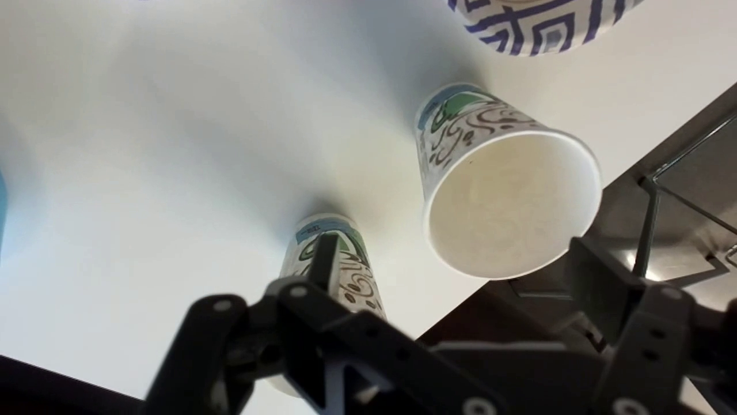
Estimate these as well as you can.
Is distance camera to the cup @ 354,277 smaller than 40 cm? (Y/N)

Y

Which one is closer up, the surface at 347,267 or the surface at 34,317? Tell me briefly.

The surface at 347,267 is the nearer one.

Say the depth of the surface at 97,109. Tell me briefly.

Roughly 27.4 cm from the viewpoint.

Of the surface at 162,144 and the surface at 587,363, is the latter farther from the camera? (Y/N)

N

Depth estimate for the surface at 219,189, please. Tell me briefly.

31.4 cm from the camera.

Distance between the surface at 581,157 and the cup @ 354,277 please
Tell me briefly.

14.5 cm or so.

